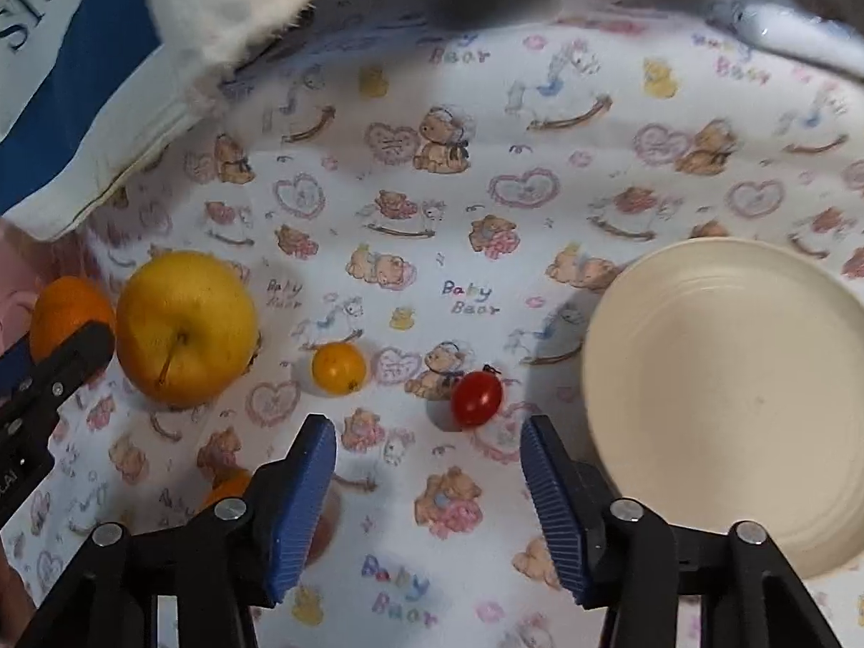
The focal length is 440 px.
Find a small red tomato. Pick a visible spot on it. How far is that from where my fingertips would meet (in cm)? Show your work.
Where the fingertips would meet: at (431, 431), depth ≈ 12.9 cm
Small red tomato: at (477, 398), depth ≈ 19.7 cm
Ahead = object depth - fingertip depth = 19.7 - 12.9 = 6.8 cm
Right of the fingertips ≈ 2.1 cm
Down from the fingertips ≈ 0.3 cm
Distance = √(ahead² + right² + down²) = √(6.8² + 2.1² + 0.3²) = 7.1 cm
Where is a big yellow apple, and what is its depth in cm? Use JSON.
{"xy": [187, 317], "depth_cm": 20.5}
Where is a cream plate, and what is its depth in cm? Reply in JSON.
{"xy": [743, 388], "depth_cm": 17.4}
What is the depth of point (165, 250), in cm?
30.9
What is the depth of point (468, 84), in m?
0.179
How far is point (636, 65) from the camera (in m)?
0.153
